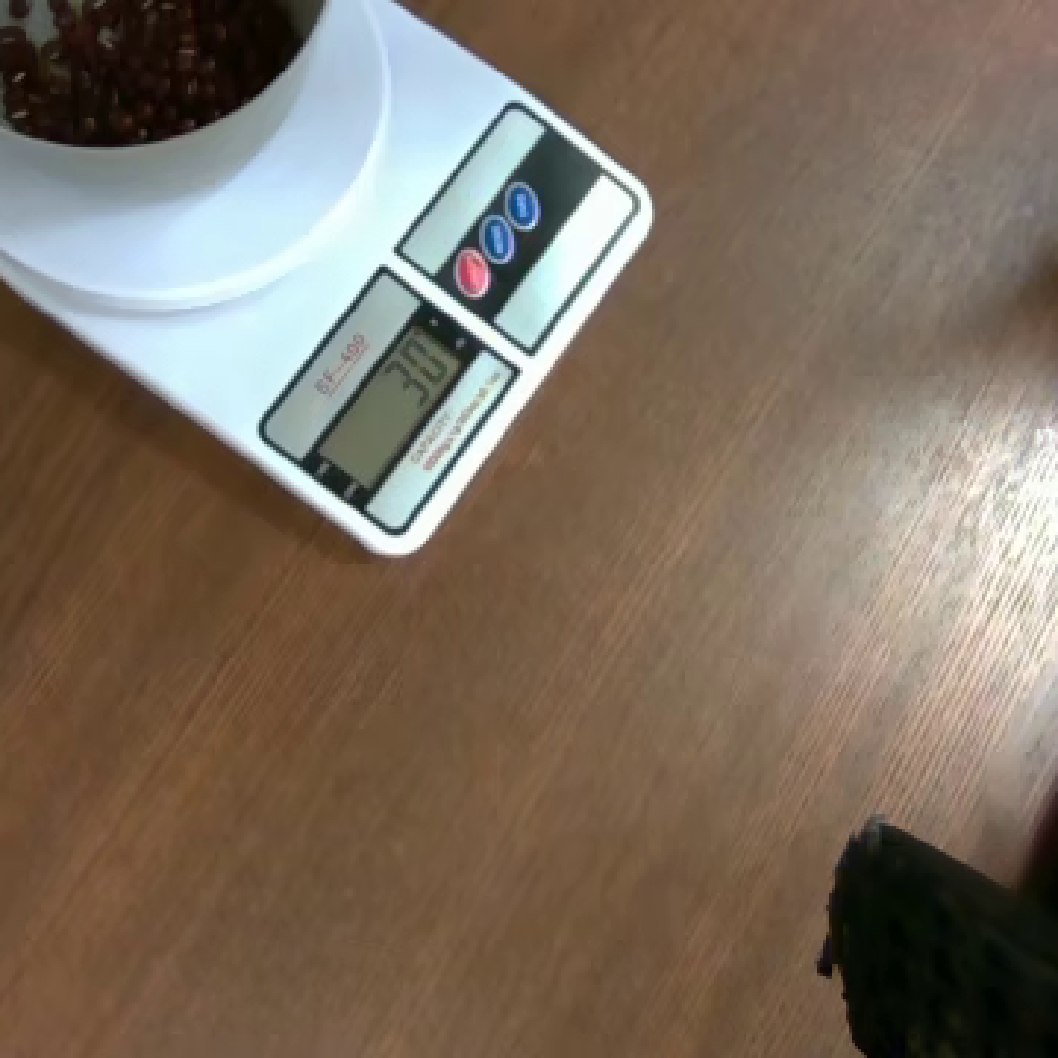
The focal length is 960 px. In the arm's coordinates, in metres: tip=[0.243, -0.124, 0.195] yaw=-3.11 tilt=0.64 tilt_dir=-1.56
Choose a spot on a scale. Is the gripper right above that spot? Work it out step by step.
Scale: pixel (339, 298)
Spot straight below the gripper: (391, 763)
Gap right in the picture: about -0.017 m
Gap up in the picture: about 0.144 m
Picture right, in the arm's axes = (cos(yaw), sin(yaw)) = (cos(-3.11), sin(-3.11)) = (-1.000, -0.032)
Picture up, in the arm's axes = (-sin(yaw), cos(yaw)) = (0.032, -1.000)
Move = gap right * picture right + gap up * picture up = -0.017 * (-1.000, -0.032) + 0.144 * (0.032, -1.000) = (0.022, -0.143) m
Target = tip + move = (0.243, -0.124) + (0.022, -0.143) = (0.265, -0.267) m
Length of the move = sqrt(0.022^2 + (-0.143)^2) = 0.145 m
Lined up (within 0.02 m)? 0.145 >= 0.02, so no
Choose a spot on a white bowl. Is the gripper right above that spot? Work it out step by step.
White bowl: pixel (204, 163)
Spot straight below the gripper: (391, 763)
Gap right in the picture: about -0.052 m
Gap up in the picture: about 0.162 m
Picture right, in the arm's axes = (cos(yaw), sin(yaw)) = (cos(-3.11), sin(-3.11)) = (-1.000, -0.032)
Picture up, in the arm's axes = (-sin(yaw), cos(yaw)) = (0.032, -1.000)
Move = gap right * picture right + gap up * picture up = -0.052 * (-1.000, -0.032) + 0.162 * (0.032, -1.000) = (0.057, -0.160) m
Target = tip + move = (0.243, -0.124) + (0.057, -0.160) = (0.300, -0.284) m
Length of the move = sqrt(0.057^2 + (-0.160)^2) = 0.170 m
Lined up (within 0.02 m)? 0.170 >= 0.02, so no
